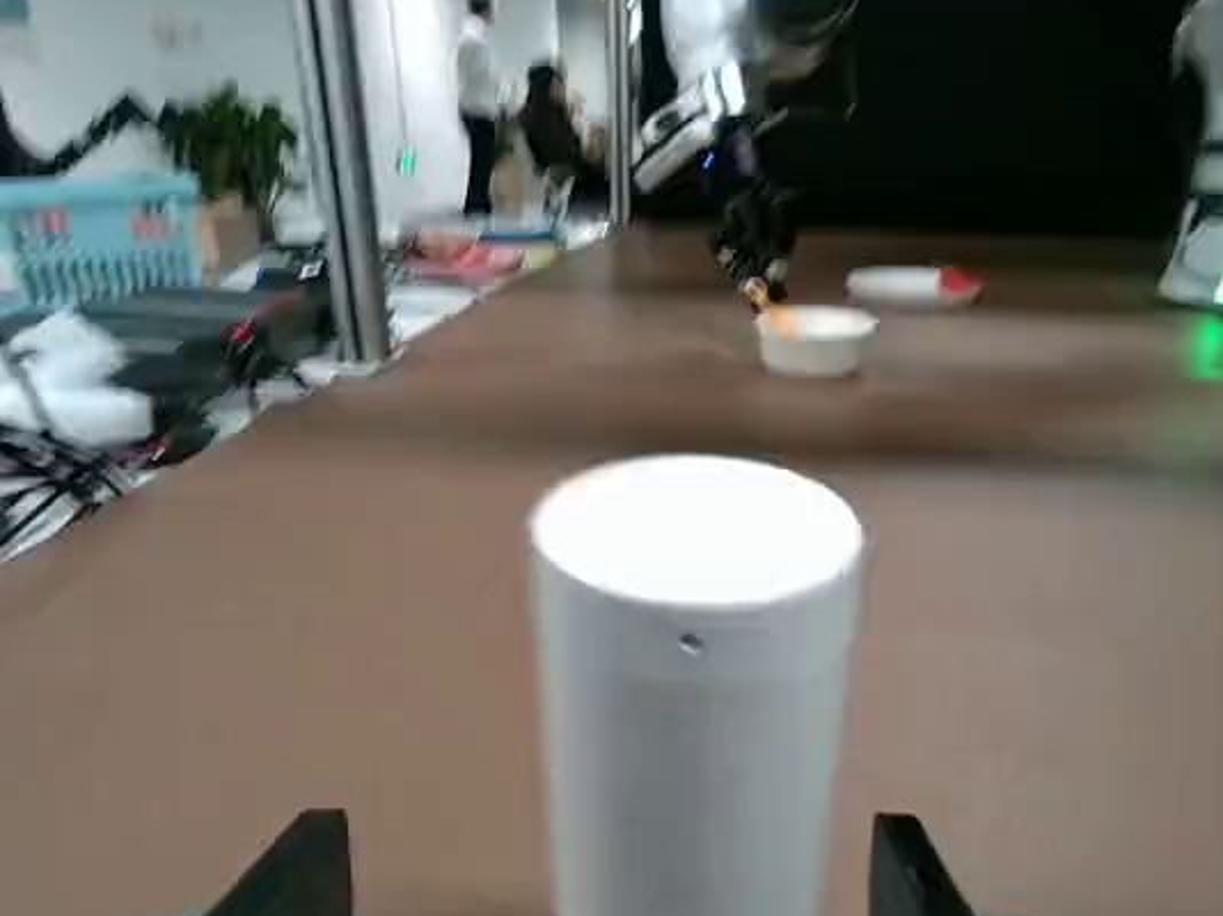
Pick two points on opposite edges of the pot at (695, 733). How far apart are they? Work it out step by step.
True span ≈ 6.2 cm
Edge pixels: (543, 763), (834, 763)
Apparent span = 834 − 543 = 291 px
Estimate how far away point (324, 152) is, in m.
0.808
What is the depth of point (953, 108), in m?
1.727
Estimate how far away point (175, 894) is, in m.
0.306
